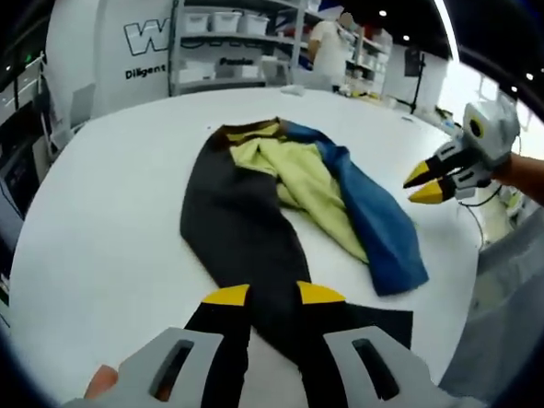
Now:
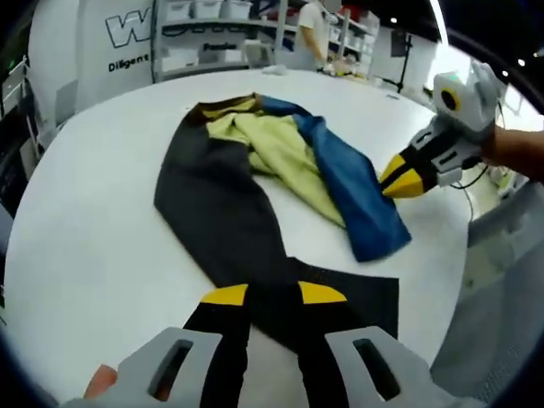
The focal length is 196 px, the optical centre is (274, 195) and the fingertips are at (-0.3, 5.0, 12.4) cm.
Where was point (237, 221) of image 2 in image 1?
[266, 256]
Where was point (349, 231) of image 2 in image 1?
[371, 267]
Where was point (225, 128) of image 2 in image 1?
[251, 155]
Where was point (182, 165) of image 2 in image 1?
[207, 192]
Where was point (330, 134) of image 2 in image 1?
[355, 167]
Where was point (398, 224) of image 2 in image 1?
[418, 262]
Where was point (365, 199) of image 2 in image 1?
[389, 235]
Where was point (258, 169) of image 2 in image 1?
[285, 202]
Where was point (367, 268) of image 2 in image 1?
[386, 302]
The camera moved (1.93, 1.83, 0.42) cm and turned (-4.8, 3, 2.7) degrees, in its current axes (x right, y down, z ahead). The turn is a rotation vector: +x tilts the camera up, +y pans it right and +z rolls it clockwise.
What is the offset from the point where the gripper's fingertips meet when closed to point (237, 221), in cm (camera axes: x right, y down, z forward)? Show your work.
In image 1: (266, 256)
Lens distortion: small
Without the rotation = (266, 256) rotated by (4.8, -3, -2.7) degrees = (258, 239)
Shift in x = 258 − 237 = 21 px
Pixels from centre = 258 − 274 = -16 px
Depth = (focal length × move right − pixels from centre × move ahead) ÷ shift = (196 × 1.93 − (-16) × 0.42) ÷ 21 = (378.28 − (-6.72)) ÷ 21 = 385 ÷ 21 = 18.3 cm
Right of the camera = (x − centre x) × depth ÷ focal length = (237 − 274) × 18.3 ÷ 196 = -3.5 cm
Down from the camera = (y − centre y) × depth ÷ focal length = (221 − 195) × 18.3 ÷ 196 = 2.4 cm
From the fingertips = (right, down, depth) − fingertips = (-3.5, 2.4, 18.3) − (-0.3, 5.0, 12.4) = (-3.2, -2.6, 5.9) cm
Between the fingers? no
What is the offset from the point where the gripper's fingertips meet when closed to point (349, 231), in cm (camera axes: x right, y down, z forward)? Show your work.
In image 1: (371, 267)
Lens distortion: too large to triangulate
Depth by eye ≈ 17.4 cm
Right of the camera ≈ 7.0 cm
Down from the camera ≈ 3.4 cm
From the fingertips = (right, down, depth) − fingertips = (7.0, 3.4, 17.4) − (-0.3, 5.0, 12.4) = (7.3, -1.6, 5.0) cm
Between the fingers? no
